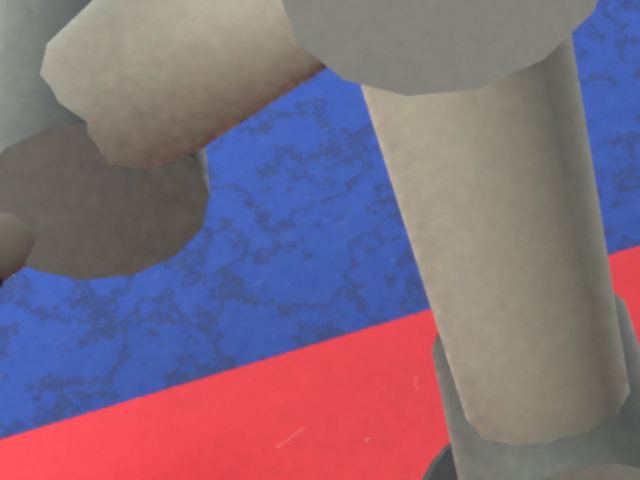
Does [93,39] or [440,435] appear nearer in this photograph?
[93,39]

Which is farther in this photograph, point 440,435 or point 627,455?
point 440,435

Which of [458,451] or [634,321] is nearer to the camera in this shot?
[458,451]

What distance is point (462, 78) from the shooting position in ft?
1.492

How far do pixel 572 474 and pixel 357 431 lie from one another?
0.215 metres

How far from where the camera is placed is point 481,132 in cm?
49.4

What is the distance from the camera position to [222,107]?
0.553 metres

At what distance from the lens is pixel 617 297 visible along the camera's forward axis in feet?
2.322

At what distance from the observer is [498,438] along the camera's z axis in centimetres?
64.7

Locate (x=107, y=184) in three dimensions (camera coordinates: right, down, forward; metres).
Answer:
(-0.086, -0.022, 0.622)

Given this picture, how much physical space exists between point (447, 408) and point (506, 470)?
0.063 metres

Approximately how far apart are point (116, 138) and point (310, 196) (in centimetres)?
152.7

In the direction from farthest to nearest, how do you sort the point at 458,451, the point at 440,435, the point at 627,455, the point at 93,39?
the point at 440,435
the point at 458,451
the point at 627,455
the point at 93,39

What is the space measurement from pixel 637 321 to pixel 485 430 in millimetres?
246

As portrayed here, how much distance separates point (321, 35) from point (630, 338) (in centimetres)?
30.9

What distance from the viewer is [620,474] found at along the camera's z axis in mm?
632

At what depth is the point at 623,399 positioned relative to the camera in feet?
2.134

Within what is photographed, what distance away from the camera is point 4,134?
0.606 meters

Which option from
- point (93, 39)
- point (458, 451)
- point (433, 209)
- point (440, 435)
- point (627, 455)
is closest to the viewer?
point (433, 209)

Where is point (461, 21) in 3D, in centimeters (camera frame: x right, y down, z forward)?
(4.0, -6.2, 43.8)

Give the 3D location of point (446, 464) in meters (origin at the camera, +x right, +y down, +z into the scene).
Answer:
(0.063, 0.112, 0.769)

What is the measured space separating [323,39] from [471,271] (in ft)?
0.473

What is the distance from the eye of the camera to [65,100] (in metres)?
0.599
